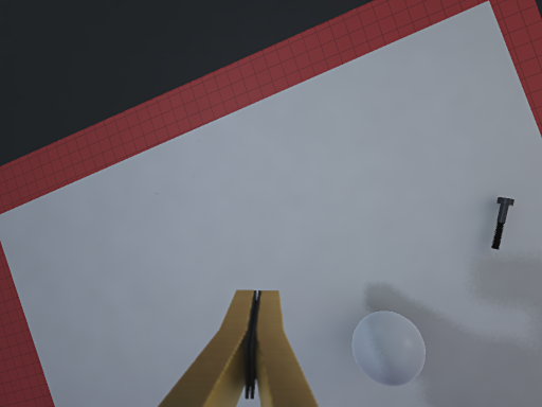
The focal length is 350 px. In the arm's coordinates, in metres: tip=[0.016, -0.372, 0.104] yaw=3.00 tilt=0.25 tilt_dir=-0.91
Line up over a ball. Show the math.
Ball: at (389, 349)
Where the gripper would land: (306, 243)
Offset right in the image ≈ 0.068 m
Offset up in the image ≈ -0.068 m
Image right, in the arm's axes = (cos(yaw), sin(yaw)) = (cos(3.00), sin(3.00)) = (-0.990, 0.141)
Image up, in the arm's axes = (-sin(yaw), cos(yaw)) = (-0.141, -0.990)
Move = offset right × image right + offset up × image up = 0.068 × (-0.990, 0.141) + (-0.068) × (-0.141, -0.990) = (-0.058, 0.077) m
Target = tip + move = (0.016, -0.372) + (-0.058, 0.077) = (-0.042, -0.295) m
Distance to move = √((-0.058)² + 0.077²) = 0.096 m
Lined up to begin with (within 0.02 m)? 0.096 ≥ 0.02, so no
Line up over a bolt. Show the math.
Bolt: at (501, 219)
Where the gripper would land: (306, 243)
Offset right in the image ≈ 0.157 m
Offset up in the image ≈ 0.026 m
Image right, in the arm's axes = (cos(yaw), sin(yaw)) = (cos(3.00), sin(3.00)) = (-0.990, 0.141)
Image up, in the arm's axes = (-sin(yaw), cos(yaw)) = (-0.141, -0.990)
Move = offset right × image right + offset up × image up = 0.157 × (-0.990, 0.141) + 0.026 × (-0.141, -0.990) = (-0.159, -0.004) m
Target = tip + move = (0.016, -0.372) + (-0.159, -0.004) = (-0.143, -0.376) m
Distance to move = √((-0.159)² + (-0.004)²) = 0.159 m
Lined up to begin with (within 0.02 m)? 0.159 ≥ 0.02, so no
